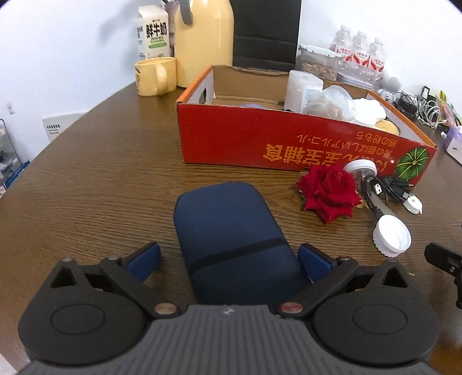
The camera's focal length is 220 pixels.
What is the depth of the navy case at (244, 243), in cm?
14.7
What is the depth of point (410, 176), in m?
0.219
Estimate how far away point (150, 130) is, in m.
0.302
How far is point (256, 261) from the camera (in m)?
0.128
